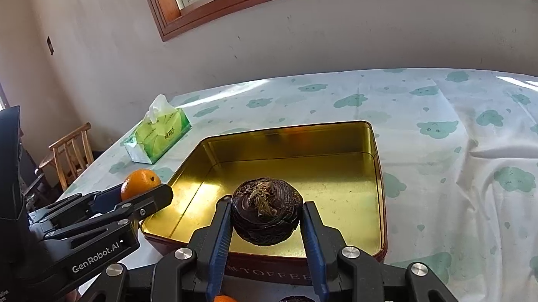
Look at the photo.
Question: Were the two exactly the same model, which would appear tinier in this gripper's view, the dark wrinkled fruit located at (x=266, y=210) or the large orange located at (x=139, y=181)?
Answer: the large orange

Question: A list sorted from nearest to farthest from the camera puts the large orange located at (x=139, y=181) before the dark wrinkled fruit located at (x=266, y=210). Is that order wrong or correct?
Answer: wrong

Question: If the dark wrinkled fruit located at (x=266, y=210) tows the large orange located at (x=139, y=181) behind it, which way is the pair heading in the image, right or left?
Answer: right

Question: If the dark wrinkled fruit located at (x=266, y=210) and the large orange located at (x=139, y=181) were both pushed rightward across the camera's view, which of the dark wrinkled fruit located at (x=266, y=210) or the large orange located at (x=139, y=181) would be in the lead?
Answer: the dark wrinkled fruit

